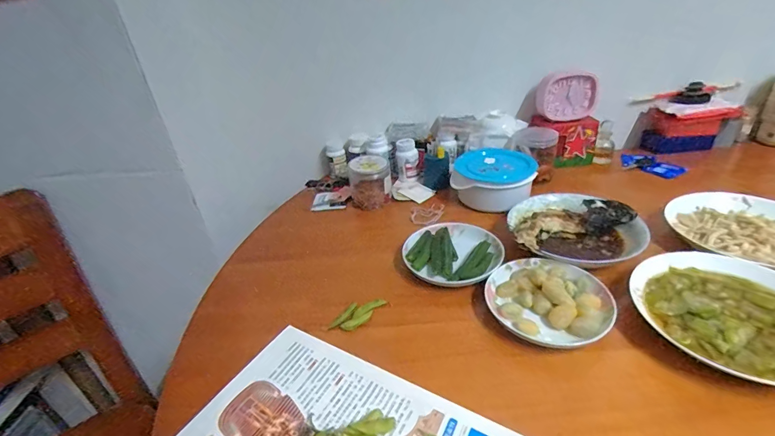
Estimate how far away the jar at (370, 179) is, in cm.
80.3
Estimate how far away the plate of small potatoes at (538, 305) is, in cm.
50.1
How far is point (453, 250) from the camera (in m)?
0.61
